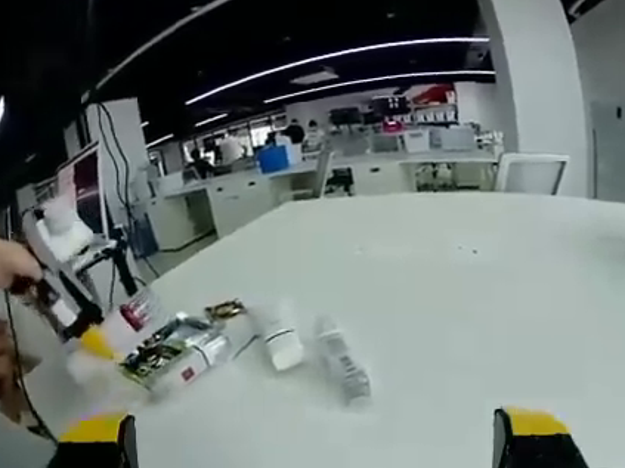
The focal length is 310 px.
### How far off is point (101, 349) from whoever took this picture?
That's 293 mm.

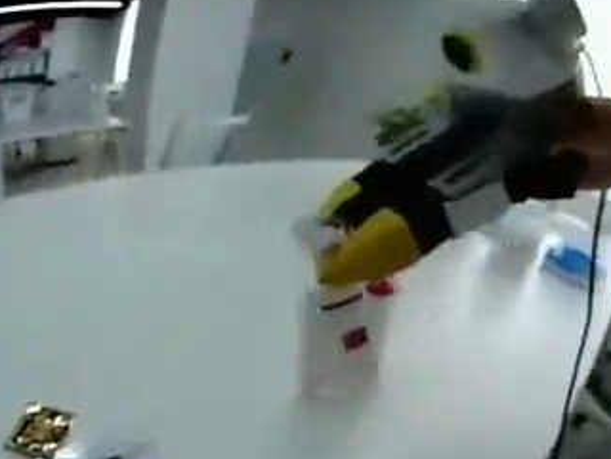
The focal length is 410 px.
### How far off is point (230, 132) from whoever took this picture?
That's 1521 mm.

